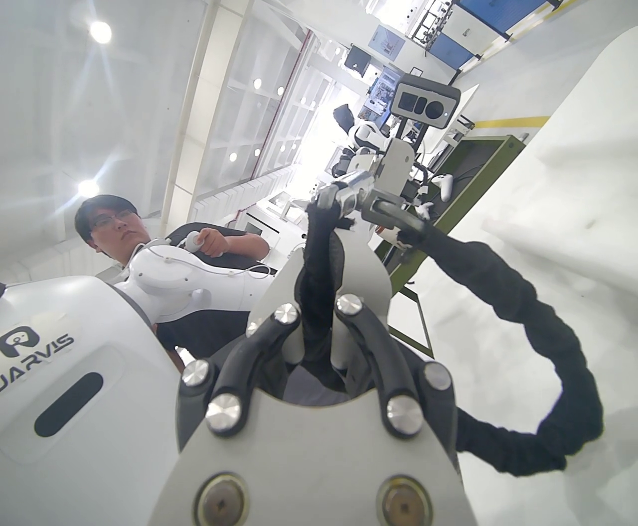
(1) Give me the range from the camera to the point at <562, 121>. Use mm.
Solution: 379
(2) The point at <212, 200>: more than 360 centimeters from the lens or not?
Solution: yes
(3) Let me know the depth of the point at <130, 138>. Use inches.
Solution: 133.8
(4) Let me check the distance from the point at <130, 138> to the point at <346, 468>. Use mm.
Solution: 4740
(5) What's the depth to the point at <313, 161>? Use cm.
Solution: 659.9
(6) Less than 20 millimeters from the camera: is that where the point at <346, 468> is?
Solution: no
